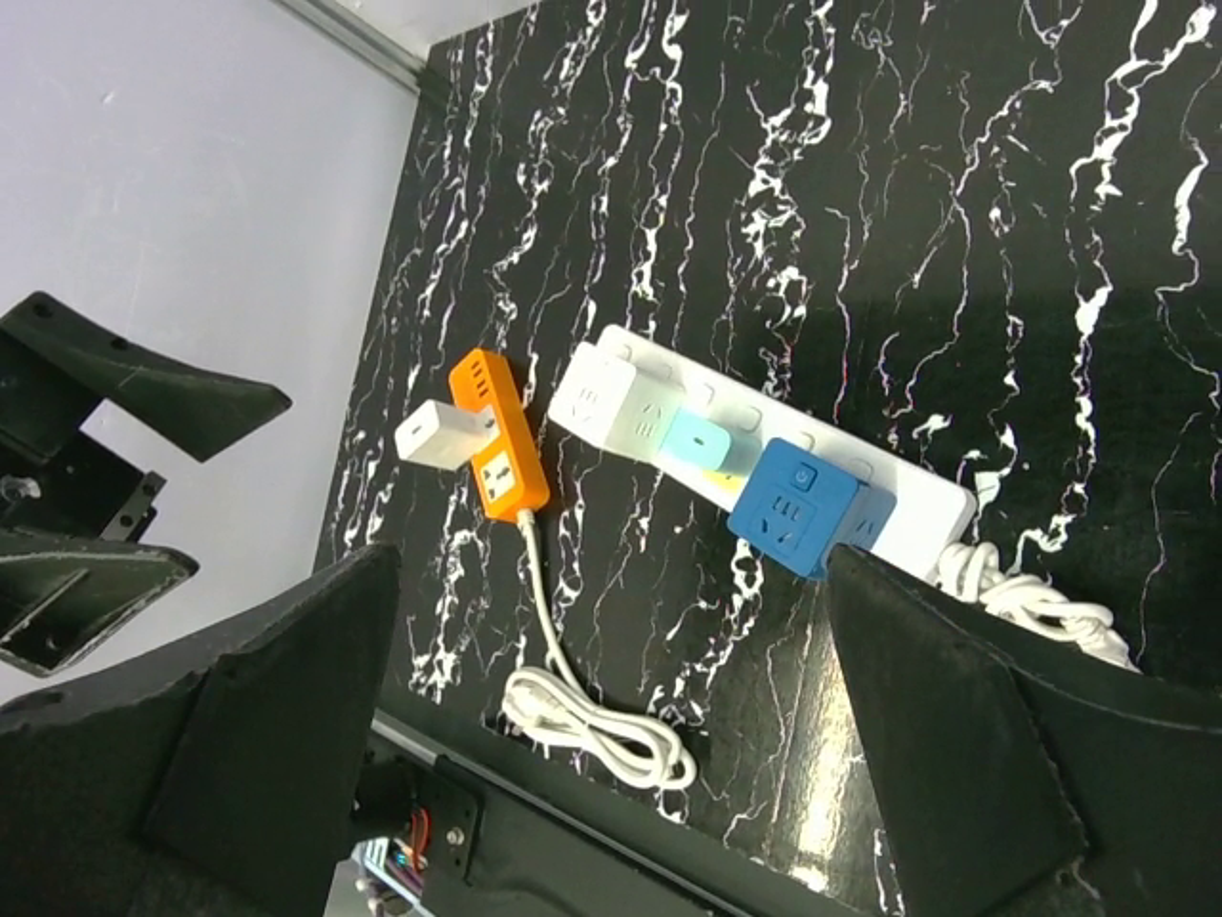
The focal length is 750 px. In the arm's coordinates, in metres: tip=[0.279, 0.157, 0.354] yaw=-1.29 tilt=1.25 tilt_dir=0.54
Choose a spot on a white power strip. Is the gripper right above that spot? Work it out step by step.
White power strip: pixel (936, 507)
Spot straight below the gripper: (1000, 636)
Error right in the picture ≈ -0.015 m
Error up in the picture ≈ 0.069 m
Picture right, in the arm's axes = (cos(yaw), sin(yaw)) = (cos(-1.29), sin(-1.29)) = (0.277, -0.961)
Picture up, in the arm's axes = (-sin(yaw), cos(yaw)) = (0.961, 0.277)
Move = error right × picture right + error up × picture up = -0.015 × (0.277, -0.961) + 0.069 × (0.961, 0.277) = (0.062, 0.034) m
Target = tip + move = (0.279, 0.157) + (0.062, 0.034) = (0.341, 0.191) m
Distance to move = √(0.062² + 0.034²) = 0.071 m
Lined up (within 0.02 m)? 0.071 ≥ 0.02, so no
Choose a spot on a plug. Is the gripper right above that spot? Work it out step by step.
Plug: pixel (799, 507)
Spot straight below the gripper: (1000, 636)
Error right in the picture ≈ -0.070 m
Error up in the picture ≈ 0.067 m
Picture right, in the arm's axes = (cos(yaw), sin(yaw)) = (cos(-1.29), sin(-1.29)) = (0.277, -0.961)
Picture up, in the arm's axes = (-sin(yaw), cos(yaw)) = (0.961, 0.277)
Move = error right × picture right + error up × picture up = -0.070 × (0.277, -0.961) + 0.067 × (0.961, 0.277) = (0.045, 0.086) m
Target = tip + move = (0.279, 0.157) + (0.045, 0.086) = (0.324, 0.243) m
Distance to move = √(0.045² + 0.086²) = 0.097 m
Lined up (within 0.02 m)? 0.097 ≥ 0.02, so no
